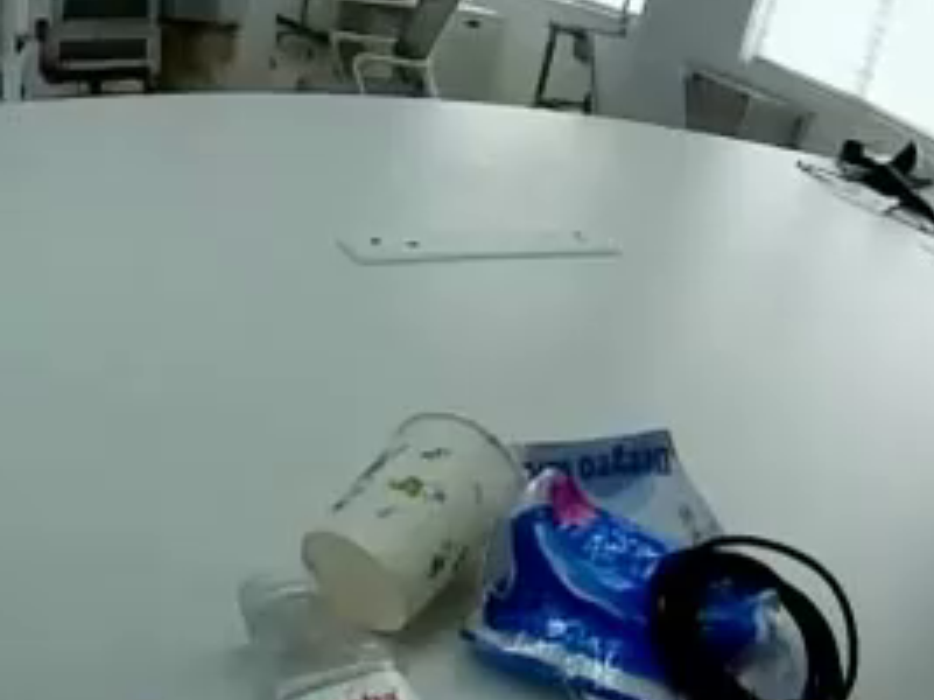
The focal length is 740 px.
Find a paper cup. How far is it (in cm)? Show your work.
Location: (414, 519)
Edges: (362, 475), (464, 566)
Size in pixels = √((464 - 362)² + (566 - 475)²) = 137 px
Physical size ≈ 5.5 cm
Depth = focal length × physical size / size in pixels = 740 × 5.5 / 137 = 29.7 cm
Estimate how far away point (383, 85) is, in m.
3.027
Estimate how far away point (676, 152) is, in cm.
125.9
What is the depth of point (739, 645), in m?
0.288
